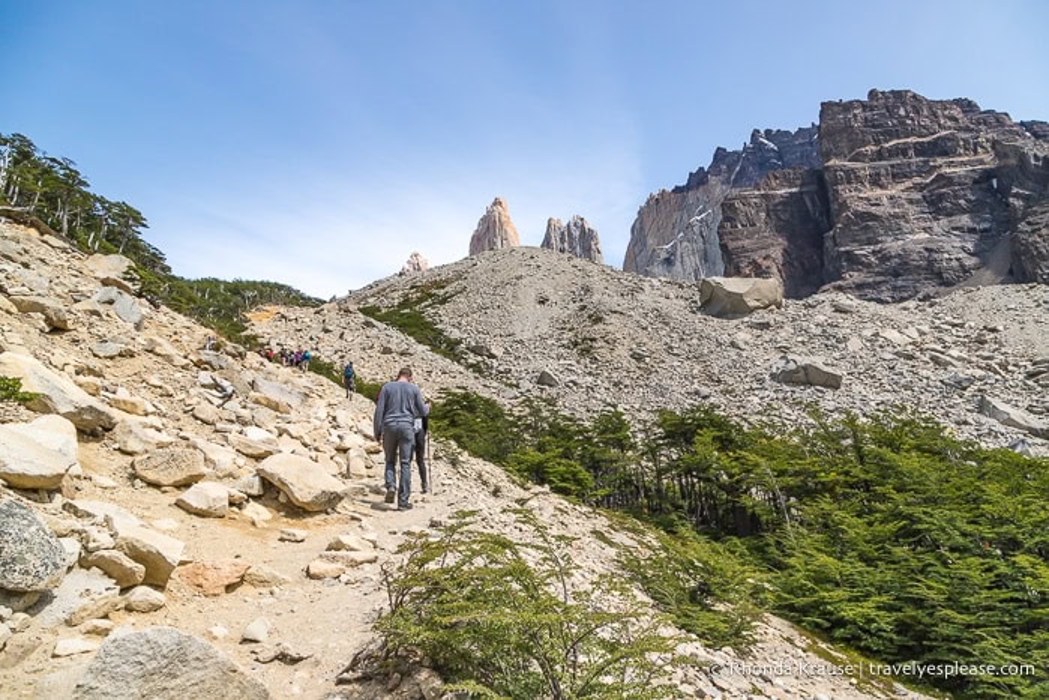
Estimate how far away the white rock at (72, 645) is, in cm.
291.8
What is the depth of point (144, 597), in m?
3.58
